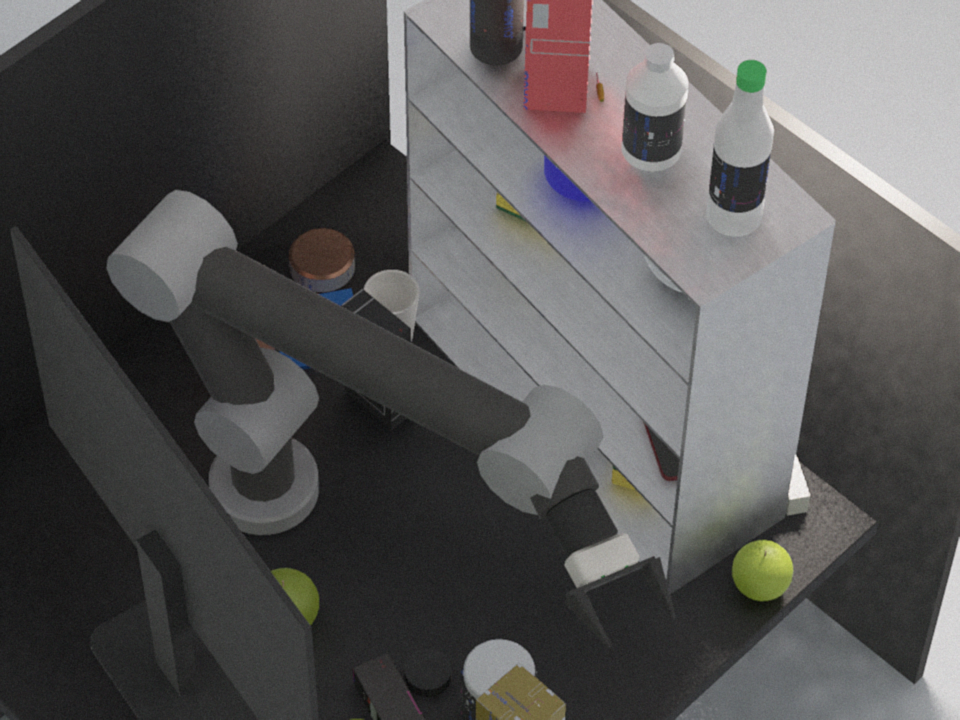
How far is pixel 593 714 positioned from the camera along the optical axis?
11.114ft

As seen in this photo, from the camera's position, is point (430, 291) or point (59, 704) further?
point (430, 291)

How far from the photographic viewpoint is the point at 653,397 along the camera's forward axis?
3.298m

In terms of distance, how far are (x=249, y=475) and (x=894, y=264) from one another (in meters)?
0.827

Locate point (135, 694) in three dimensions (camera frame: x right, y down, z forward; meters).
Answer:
(-0.405, 0.393, 3.388)

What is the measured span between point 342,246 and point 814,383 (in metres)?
0.653

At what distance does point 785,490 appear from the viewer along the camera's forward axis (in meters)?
3.494

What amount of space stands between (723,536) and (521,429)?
0.334m

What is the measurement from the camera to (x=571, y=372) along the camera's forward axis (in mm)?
3494

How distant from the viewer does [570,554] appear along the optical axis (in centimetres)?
328.0

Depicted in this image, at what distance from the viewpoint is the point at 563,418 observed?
3295mm

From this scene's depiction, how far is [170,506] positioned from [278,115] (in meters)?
0.743

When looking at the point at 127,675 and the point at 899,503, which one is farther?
the point at 899,503

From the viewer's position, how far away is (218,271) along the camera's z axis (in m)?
3.248

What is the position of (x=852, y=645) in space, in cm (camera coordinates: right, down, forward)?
(53.8, 41.2, 415.8)

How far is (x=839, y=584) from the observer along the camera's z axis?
4107 millimetres

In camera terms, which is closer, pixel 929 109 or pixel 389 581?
pixel 389 581
